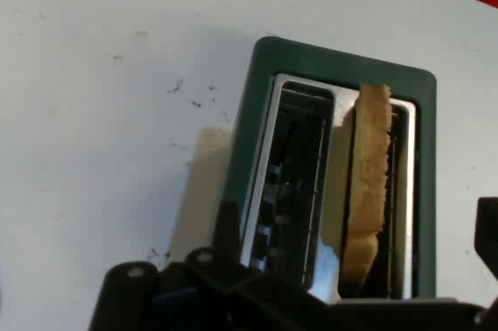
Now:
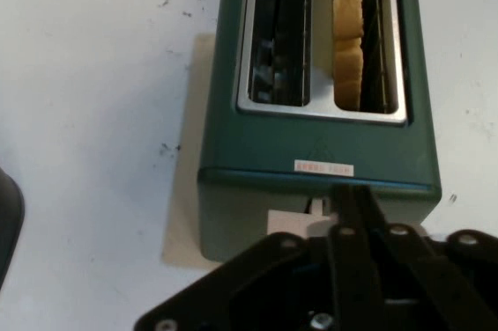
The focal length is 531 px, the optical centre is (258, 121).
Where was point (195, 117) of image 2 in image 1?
[189, 221]
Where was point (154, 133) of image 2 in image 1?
[144, 234]
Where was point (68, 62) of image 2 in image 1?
[67, 142]
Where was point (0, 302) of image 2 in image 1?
out of view
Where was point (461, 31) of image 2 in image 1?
[469, 159]
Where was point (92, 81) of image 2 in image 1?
[89, 167]
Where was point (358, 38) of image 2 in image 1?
[375, 231]
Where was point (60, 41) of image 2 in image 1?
[62, 118]
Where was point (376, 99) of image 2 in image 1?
[382, 272]
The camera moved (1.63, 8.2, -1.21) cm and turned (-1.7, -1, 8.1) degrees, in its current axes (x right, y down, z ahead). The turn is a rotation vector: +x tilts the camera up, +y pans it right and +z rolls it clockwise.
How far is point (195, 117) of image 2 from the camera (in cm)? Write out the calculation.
Match in image 1: (189, 221)
Lens distortion: small
Without the rotation = (189, 221) rotated by (1.7, 1, -8.1) degrees = (212, 213)
Disparity in y = 213 - 117 = 96 px
Pixels from centre = 213 - 121 = 92 px
Depth = (focal length · move down - pixels from centre · move ahead) / disparity = (531 · 8.2 - 92 · (-1.21)) / 96 = (4354.2 - (-111.32)) / 96 = 4465.52 / 96 = 46.5 cm
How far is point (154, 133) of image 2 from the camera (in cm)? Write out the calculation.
Match in image 1: (144, 234)
Lens distortion: small
Without the rotation = (144, 234) rotated by (1.7, 1, -8.1) degrees = (170, 231)
Disparity in y = 231 - 133 = 98 px
Pixels from centre = 231 - 121 = 110 px
Depth = (focal length · move down - pixels from centre · move ahead) / disparity = (531 · 8.2 - 110 · (-1.21)) / 98 = (4354.2 - (-133.1)) / 98 = 4487.3 / 98 = 45.8 cm
